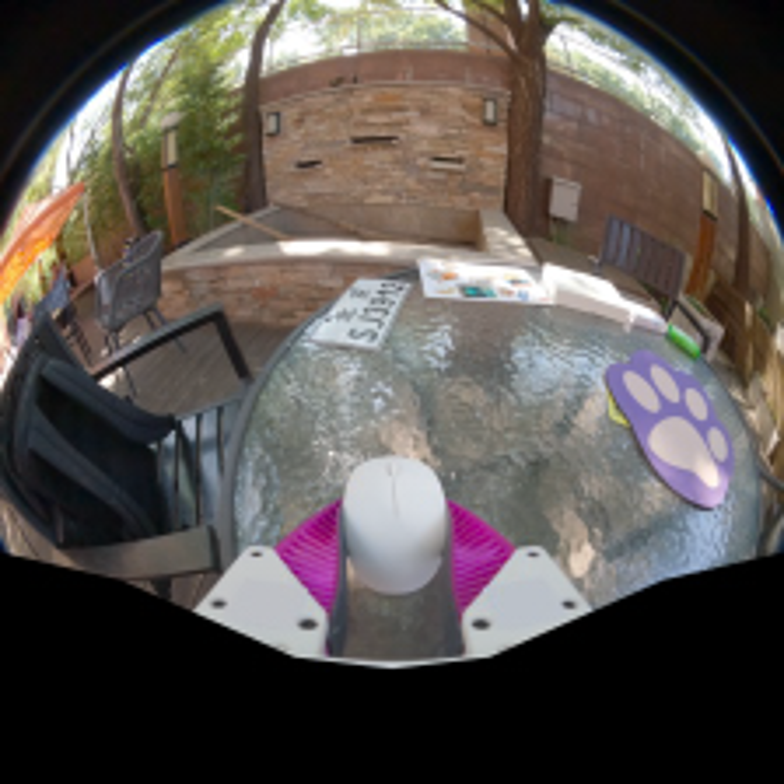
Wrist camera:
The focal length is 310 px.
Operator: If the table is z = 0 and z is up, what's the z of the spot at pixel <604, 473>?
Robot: Its height is 0.0 cm.
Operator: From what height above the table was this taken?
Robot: It's 20.0 cm up.
